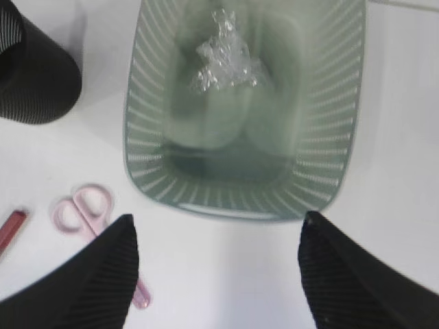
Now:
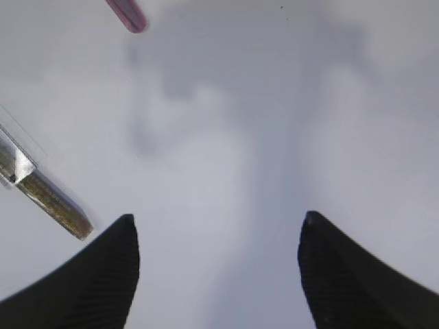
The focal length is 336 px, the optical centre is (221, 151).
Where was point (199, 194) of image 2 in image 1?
out of view
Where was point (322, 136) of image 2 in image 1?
out of view
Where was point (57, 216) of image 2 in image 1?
out of view
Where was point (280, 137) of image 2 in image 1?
out of view
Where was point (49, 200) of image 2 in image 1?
out of view
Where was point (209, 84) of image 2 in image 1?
out of view
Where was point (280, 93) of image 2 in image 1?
out of view
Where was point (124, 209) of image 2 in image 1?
out of view
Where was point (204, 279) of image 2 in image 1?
out of view
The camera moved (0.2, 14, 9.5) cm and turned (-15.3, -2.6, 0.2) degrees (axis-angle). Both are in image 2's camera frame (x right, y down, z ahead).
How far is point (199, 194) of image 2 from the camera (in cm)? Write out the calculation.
Same point in image 1: out of view, so can't triangulate
Estimated depth ≈ 26.4 cm
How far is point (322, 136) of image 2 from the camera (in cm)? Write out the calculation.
Same point in image 1: out of view, so can't triangulate
Estimated depth ≈ 25.4 cm
